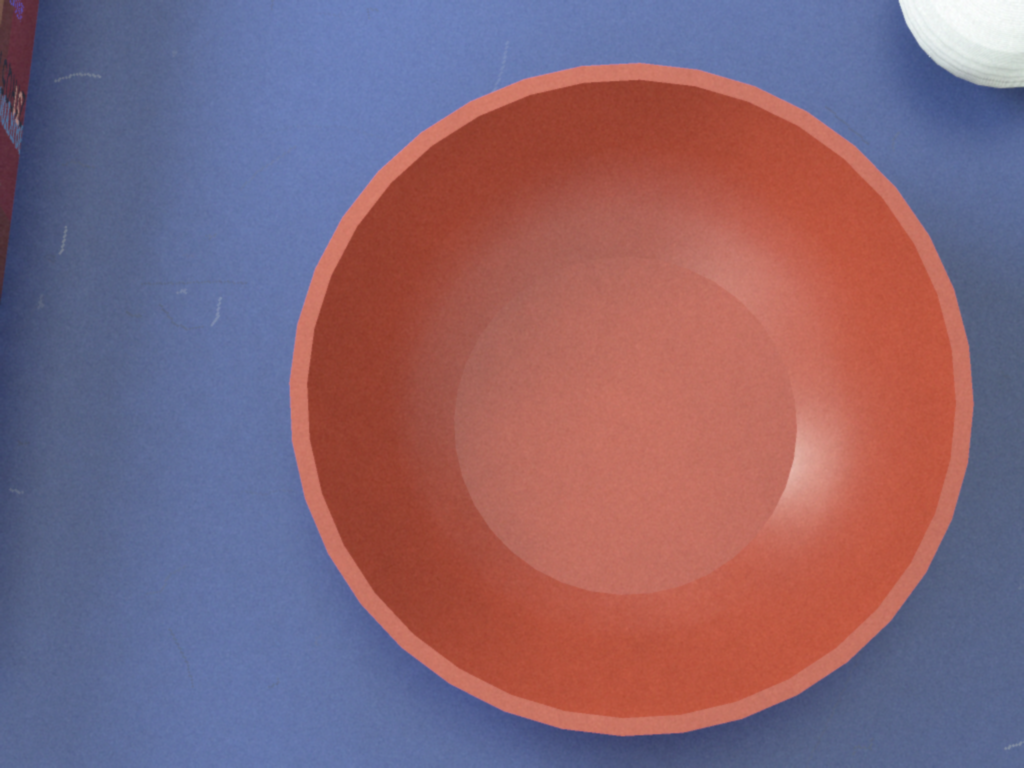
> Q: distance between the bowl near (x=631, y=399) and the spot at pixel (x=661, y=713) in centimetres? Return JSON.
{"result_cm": 6.7}
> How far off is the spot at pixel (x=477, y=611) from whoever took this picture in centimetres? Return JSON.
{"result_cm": 60.3}
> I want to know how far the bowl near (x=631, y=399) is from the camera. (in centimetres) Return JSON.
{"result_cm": 62.1}
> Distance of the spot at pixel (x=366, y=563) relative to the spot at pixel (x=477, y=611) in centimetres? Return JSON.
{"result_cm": 2.5}
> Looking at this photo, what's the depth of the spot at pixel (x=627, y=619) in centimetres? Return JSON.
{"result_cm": 61.0}
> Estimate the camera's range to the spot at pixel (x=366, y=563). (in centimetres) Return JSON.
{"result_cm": 58.9}
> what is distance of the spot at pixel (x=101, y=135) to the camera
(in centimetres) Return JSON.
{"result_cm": 63.4}
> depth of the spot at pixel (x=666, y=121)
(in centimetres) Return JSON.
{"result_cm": 60.9}
